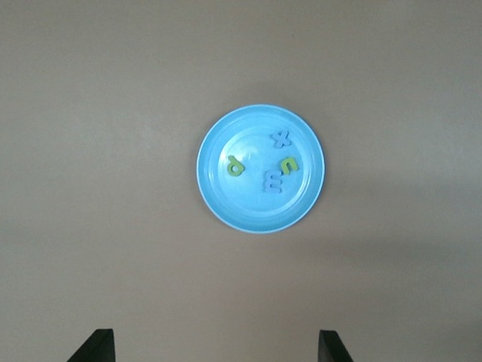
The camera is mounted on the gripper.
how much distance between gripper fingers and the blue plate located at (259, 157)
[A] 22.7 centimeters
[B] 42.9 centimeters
[B] 42.9 centimeters
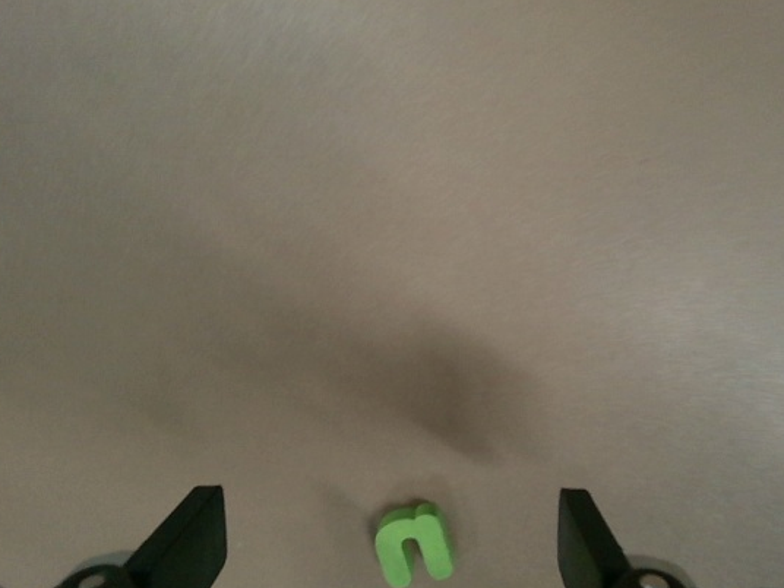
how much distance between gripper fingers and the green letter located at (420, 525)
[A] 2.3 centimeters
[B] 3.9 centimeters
[A] 2.3 centimeters
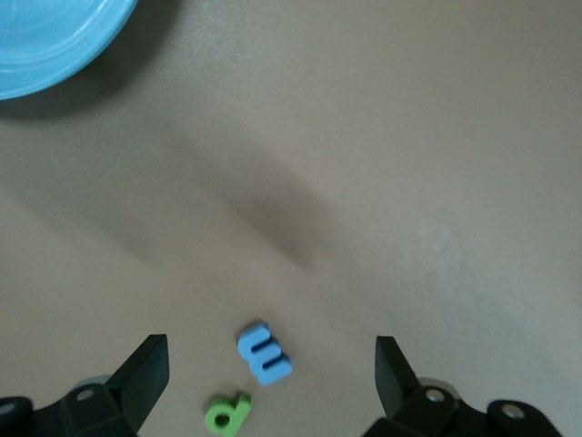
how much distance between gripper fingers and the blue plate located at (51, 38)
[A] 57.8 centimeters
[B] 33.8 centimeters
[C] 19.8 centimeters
[C] 19.8 centimeters
